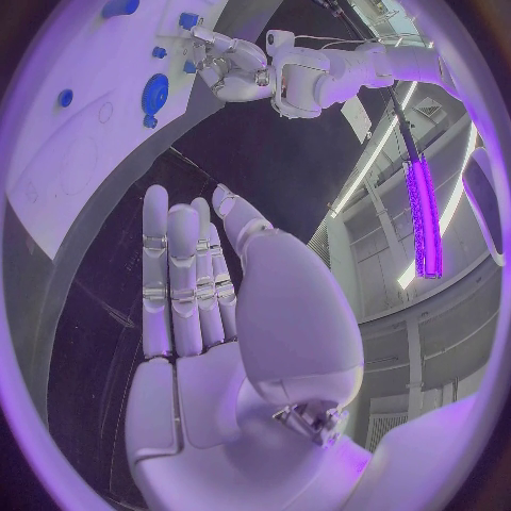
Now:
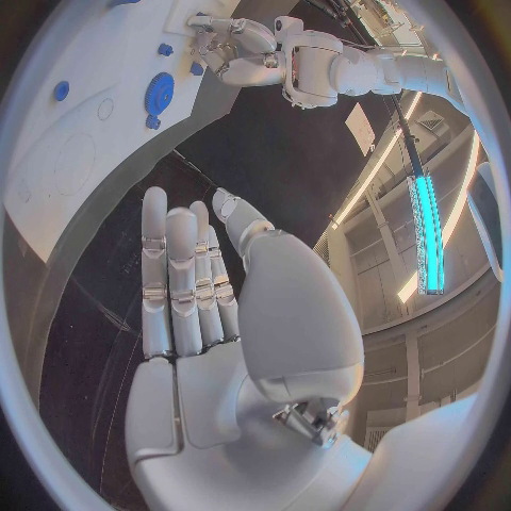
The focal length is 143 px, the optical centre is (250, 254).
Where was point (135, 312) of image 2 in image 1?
[139, 309]
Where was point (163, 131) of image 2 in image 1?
[160, 129]
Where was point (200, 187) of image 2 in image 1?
[198, 182]
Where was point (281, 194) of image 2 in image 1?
[278, 184]
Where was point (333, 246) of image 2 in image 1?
[333, 235]
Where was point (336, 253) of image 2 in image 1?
[336, 242]
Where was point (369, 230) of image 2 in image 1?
[369, 218]
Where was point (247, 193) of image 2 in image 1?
[245, 187]
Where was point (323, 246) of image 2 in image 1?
[322, 235]
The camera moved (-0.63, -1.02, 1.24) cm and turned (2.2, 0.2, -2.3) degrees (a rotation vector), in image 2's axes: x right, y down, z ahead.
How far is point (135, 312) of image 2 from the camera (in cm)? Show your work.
Same point in image 1: (139, 309)
Lens distortion: too large to triangulate
Depth by eye ≈ 53.0 cm
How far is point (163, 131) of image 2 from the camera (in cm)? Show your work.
Same point in image 1: (160, 129)
Lens distortion: too large to triangulate
Depth by eye ≈ 23.0 cm
